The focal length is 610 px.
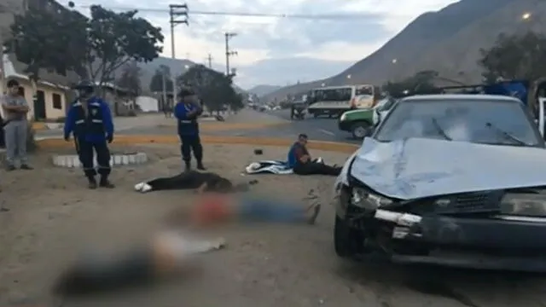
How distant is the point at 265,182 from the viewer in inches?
354

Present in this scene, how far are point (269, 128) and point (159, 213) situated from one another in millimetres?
22666

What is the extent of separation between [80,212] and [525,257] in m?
4.61

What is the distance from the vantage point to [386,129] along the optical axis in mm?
5723

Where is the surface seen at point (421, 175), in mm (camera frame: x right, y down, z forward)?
(1035, 152, 4270)

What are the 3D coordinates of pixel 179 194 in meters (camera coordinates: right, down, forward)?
(-1.15, 0.50, 7.54)

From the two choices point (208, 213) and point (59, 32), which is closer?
point (208, 213)

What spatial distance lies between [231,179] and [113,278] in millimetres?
5196

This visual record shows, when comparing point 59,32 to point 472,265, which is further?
point 59,32

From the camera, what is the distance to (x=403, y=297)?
4.18 metres

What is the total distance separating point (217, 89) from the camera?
183 ft

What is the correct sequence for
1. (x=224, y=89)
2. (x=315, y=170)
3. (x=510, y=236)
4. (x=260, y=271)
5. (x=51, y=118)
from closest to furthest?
1. (x=510, y=236)
2. (x=260, y=271)
3. (x=315, y=170)
4. (x=51, y=118)
5. (x=224, y=89)

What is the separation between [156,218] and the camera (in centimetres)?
590

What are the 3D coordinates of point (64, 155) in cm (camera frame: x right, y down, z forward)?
(-394, 4, 1155)

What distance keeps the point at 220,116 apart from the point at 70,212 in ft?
131

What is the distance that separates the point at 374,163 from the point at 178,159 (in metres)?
8.10

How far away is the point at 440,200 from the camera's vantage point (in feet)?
13.1

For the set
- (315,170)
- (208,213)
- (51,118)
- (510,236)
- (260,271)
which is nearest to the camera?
(510,236)

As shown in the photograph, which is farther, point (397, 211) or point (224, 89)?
point (224, 89)

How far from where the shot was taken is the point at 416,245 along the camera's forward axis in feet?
13.3

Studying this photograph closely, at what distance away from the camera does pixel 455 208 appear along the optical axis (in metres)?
3.97

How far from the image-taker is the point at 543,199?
3.97 m

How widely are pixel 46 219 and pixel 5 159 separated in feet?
15.5
